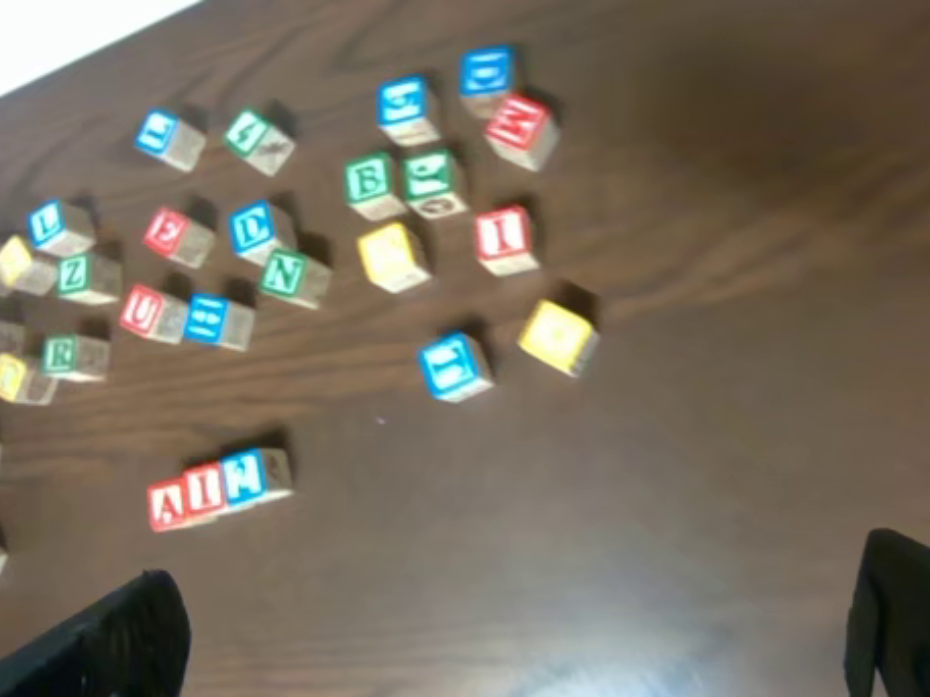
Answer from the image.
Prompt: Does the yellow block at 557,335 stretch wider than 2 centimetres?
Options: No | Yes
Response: Yes

